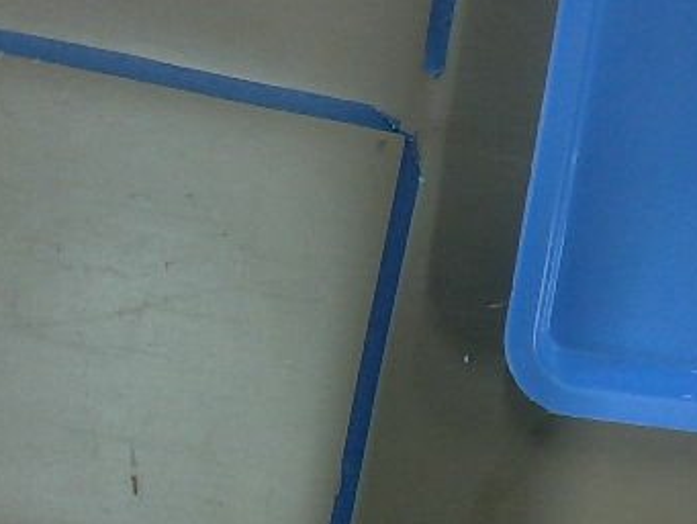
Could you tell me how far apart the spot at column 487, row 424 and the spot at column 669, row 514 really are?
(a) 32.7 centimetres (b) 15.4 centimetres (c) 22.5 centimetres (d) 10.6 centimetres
(d)
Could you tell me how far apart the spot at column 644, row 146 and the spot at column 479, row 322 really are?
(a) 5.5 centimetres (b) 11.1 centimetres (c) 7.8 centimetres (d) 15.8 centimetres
(b)
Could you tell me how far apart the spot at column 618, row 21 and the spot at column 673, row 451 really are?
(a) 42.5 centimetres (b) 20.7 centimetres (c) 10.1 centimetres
(b)
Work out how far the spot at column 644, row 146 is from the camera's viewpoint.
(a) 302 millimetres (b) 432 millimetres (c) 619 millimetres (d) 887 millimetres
(b)
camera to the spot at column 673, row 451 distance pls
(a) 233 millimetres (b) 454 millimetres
(b)
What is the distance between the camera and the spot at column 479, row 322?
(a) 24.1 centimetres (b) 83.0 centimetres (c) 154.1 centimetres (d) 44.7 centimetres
(d)
